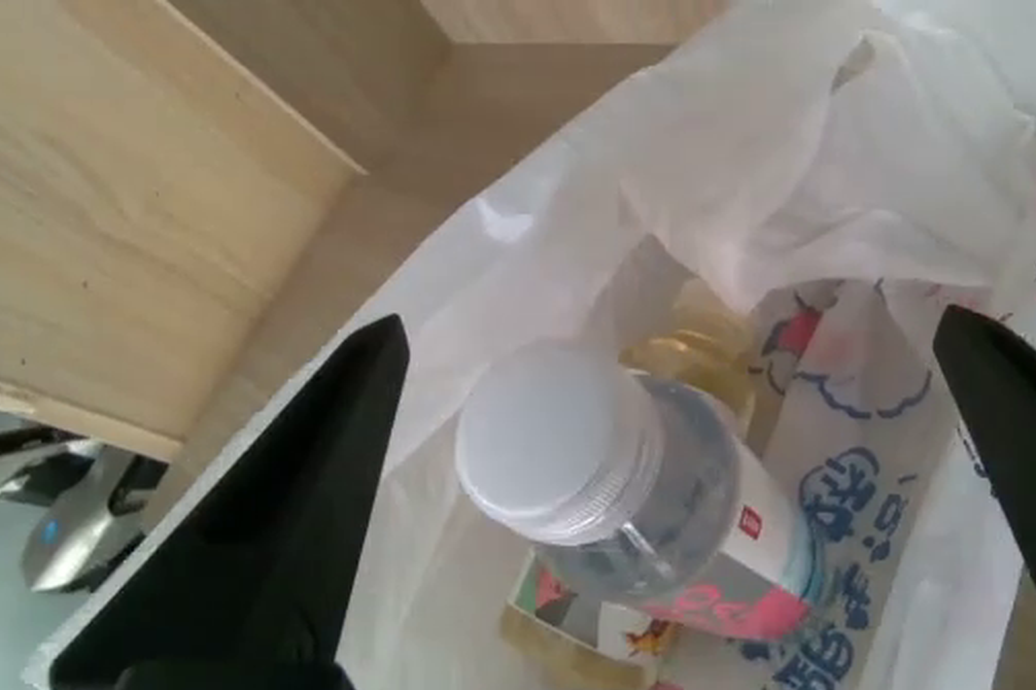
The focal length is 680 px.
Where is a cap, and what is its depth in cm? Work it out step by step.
Pixel: (561, 429)
Opposite edges: (517, 529), (603, 356)
Apparent size = sqrt((603 - 517)^2 + (529 - 356)^2) = 193 px
True size: about 3.8 cm
Depth = focal length * true size / apparent size = 680 * 3.8 / 193 = 13.4 cm
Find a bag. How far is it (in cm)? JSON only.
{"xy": [845, 163], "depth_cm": 26.3}
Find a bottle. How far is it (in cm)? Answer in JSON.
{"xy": [606, 462], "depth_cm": 12.9}
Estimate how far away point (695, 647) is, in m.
0.245
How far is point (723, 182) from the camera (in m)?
0.252
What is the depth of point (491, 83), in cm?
57.1
